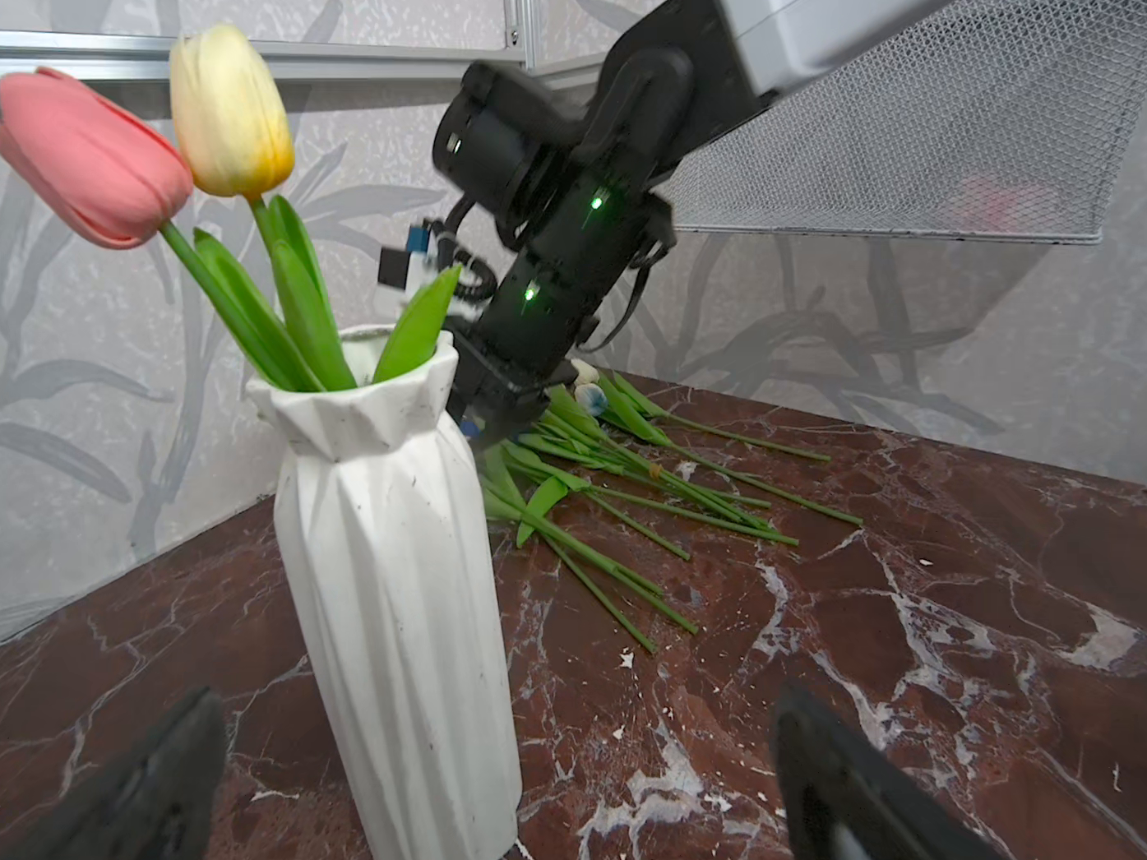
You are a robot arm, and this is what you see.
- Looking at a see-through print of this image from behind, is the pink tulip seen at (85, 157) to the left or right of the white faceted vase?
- right
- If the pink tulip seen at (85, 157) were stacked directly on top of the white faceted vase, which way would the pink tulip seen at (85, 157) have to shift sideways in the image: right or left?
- right
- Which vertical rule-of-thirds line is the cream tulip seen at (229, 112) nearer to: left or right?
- left
